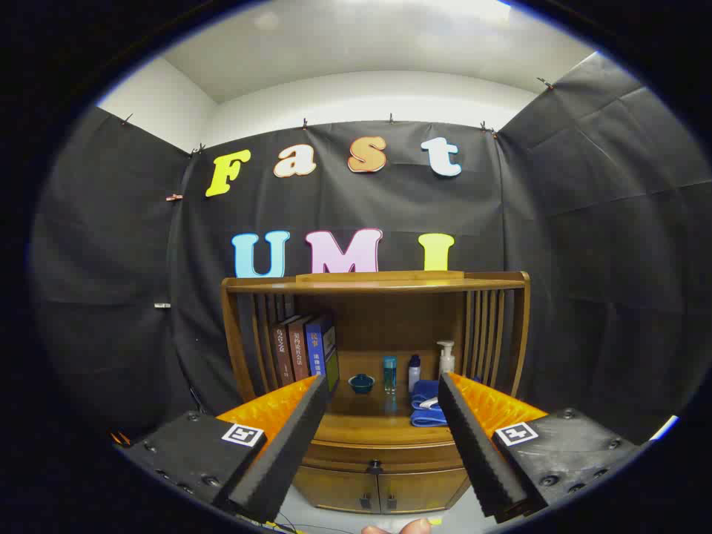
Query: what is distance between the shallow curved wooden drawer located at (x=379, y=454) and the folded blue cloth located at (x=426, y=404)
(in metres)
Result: ~0.164 m
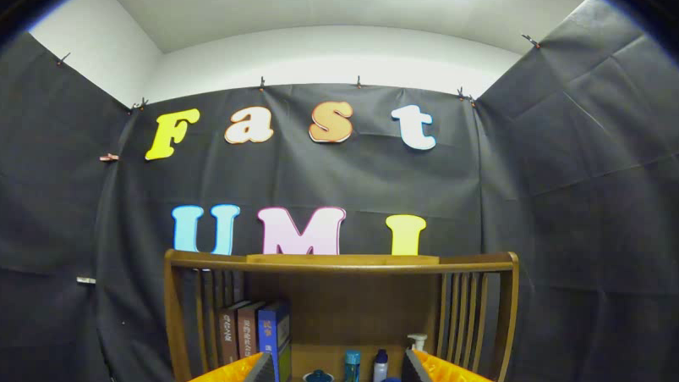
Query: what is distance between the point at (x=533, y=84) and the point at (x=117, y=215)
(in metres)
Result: ~2.035 m
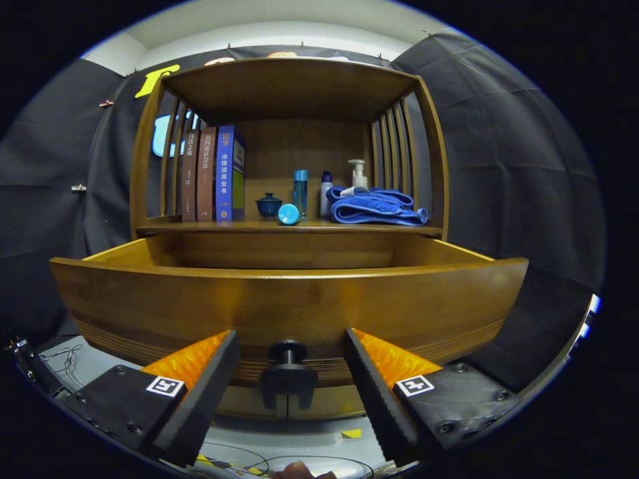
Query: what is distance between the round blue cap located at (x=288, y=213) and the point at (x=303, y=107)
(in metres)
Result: ~0.415 m
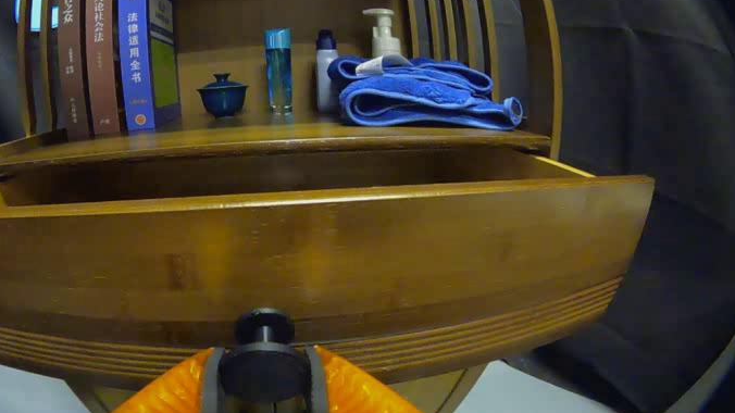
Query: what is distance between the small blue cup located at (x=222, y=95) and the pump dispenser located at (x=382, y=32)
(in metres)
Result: ~0.256 m
